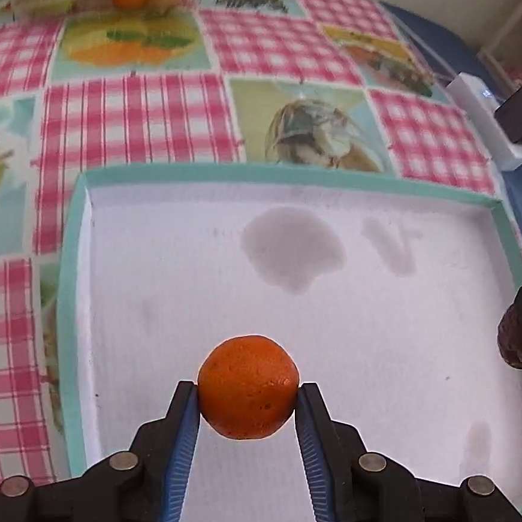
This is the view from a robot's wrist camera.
Operator: What gripper opening do I need for the tangerine seen at (248, 382)?
A. 19 mm
B. 33 mm
Robot: B
Operator: The tangerine seen at (248, 382) and the tray seen at (385, 282): which of them is farther from the lens?
A. the tray
B. the tangerine
Robot: A
